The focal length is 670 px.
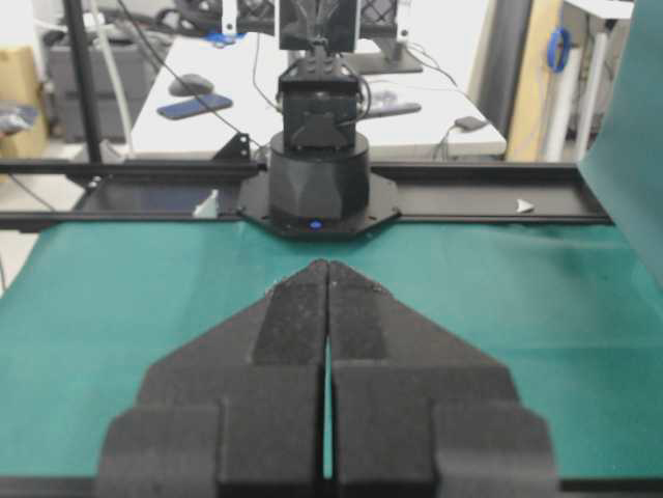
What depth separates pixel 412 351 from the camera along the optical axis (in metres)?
0.098

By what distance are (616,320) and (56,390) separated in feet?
1.707

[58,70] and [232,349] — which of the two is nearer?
[232,349]

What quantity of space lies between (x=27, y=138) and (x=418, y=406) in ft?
10.430

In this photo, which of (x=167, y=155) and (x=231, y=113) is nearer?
(x=167, y=155)

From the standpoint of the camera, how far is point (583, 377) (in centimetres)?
58.7

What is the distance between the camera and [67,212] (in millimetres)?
821

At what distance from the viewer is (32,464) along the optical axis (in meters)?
0.487

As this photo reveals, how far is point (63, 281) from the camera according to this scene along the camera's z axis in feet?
2.296

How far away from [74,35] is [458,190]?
546 millimetres

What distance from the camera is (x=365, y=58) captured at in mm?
1514

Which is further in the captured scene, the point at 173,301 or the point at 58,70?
the point at 58,70

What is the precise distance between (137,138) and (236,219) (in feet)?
1.134

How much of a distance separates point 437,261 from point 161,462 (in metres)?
0.691

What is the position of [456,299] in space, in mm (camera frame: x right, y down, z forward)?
(132, 41, 688)

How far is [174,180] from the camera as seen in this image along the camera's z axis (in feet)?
3.038

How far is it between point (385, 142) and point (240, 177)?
0.883 ft

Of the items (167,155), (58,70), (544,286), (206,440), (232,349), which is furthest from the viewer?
(58,70)

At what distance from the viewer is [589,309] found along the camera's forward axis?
2.215ft

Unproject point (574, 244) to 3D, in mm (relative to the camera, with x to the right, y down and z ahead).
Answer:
(291, -17, 794)

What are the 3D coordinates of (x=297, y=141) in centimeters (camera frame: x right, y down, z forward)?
(-3.2, -12.7, 73.1)

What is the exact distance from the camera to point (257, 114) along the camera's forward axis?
118.4 centimetres

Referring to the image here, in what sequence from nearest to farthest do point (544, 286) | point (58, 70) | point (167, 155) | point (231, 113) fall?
point (544, 286), point (167, 155), point (231, 113), point (58, 70)
